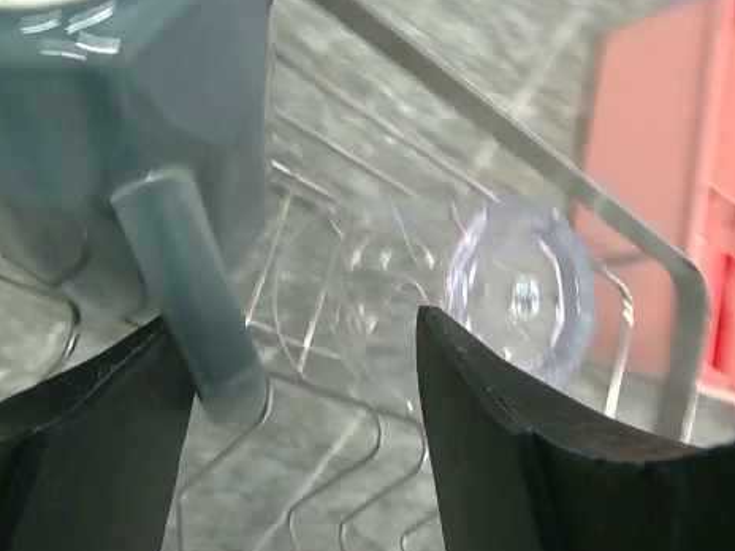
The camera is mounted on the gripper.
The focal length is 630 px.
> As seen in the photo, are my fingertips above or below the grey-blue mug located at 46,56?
below
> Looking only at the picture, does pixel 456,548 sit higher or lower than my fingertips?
lower
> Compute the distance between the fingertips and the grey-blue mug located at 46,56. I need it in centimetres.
8.4 cm
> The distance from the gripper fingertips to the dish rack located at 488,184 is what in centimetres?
23.0 cm
